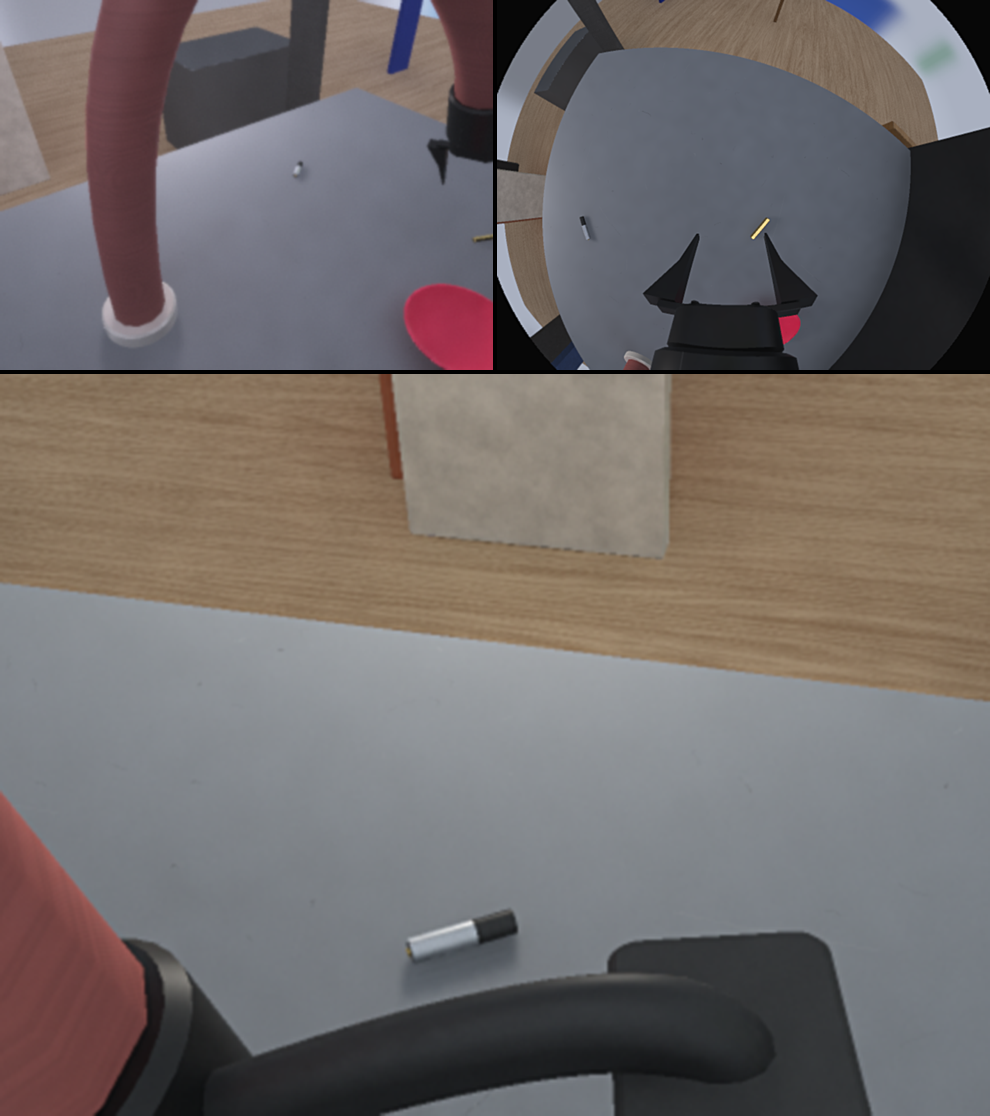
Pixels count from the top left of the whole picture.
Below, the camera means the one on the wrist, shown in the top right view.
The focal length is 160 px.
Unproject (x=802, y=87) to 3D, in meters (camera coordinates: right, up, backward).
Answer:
(0.112, 0.186, -0.259)

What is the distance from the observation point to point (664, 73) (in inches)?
9.04

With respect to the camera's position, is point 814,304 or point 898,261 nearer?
point 814,304

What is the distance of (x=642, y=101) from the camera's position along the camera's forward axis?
8.79 inches

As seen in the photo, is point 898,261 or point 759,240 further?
point 898,261

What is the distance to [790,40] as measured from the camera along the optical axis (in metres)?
1.25

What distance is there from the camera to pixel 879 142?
27.9 cm

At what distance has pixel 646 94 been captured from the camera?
0.23m

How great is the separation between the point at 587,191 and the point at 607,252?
118 millimetres

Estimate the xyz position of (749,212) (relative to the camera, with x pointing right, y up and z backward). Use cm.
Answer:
(1.0, -4.0, -23.7)

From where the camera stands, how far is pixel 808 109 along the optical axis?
25.7 centimetres

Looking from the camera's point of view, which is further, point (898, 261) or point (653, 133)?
point (898, 261)

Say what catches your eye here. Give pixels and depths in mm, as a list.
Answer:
- battery (585, 228): 192 mm

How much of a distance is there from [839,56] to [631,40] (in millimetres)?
2500

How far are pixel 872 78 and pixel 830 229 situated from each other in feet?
8.11

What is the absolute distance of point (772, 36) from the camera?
122.2 cm

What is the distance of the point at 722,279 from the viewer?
0.744 ft

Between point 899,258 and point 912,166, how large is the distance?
263 millimetres
